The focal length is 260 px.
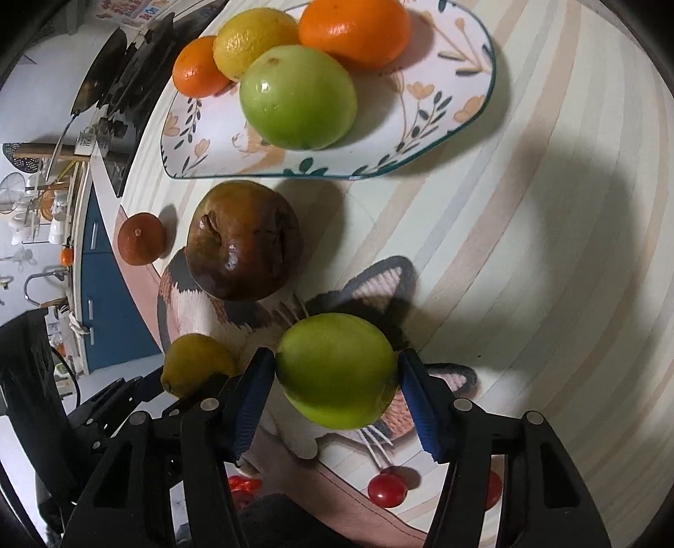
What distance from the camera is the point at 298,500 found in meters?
0.173

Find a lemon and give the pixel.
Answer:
(252, 42)

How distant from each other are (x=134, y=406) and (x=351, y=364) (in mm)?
169

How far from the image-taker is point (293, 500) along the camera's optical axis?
0.176 m

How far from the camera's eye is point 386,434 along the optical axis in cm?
13.2

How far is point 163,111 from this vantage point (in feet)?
0.757

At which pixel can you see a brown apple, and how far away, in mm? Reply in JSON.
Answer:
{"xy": [244, 240], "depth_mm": 98}

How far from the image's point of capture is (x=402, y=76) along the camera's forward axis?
4.03 inches

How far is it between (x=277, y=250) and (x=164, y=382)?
0.407ft

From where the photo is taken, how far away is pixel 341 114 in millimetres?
89

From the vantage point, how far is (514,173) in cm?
9.3

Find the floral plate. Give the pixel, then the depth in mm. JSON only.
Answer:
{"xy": [454, 106], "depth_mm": 92}

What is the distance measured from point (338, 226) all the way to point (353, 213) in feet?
0.035

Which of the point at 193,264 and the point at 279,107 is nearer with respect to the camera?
the point at 279,107

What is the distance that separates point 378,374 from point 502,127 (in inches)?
5.13

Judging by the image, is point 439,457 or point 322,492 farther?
point 322,492

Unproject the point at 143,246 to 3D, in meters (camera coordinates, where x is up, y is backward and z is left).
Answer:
(0.036, -0.182, 0.168)

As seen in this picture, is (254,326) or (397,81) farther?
(254,326)

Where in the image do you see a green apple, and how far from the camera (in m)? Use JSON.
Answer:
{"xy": [297, 97], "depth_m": 0.078}

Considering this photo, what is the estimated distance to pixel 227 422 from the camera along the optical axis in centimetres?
6.7

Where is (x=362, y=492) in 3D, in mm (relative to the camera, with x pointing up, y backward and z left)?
(-148, -144, -19)
